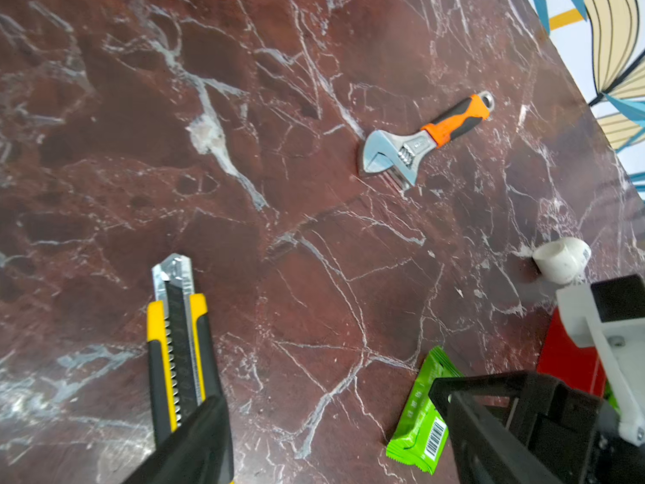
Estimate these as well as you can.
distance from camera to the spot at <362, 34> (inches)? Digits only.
10.0

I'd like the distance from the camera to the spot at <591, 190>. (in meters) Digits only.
0.420

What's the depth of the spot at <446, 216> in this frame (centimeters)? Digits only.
27.6

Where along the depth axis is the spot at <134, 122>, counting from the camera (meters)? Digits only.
0.173

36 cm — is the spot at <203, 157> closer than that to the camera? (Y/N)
Y

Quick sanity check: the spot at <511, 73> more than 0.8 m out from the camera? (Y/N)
N

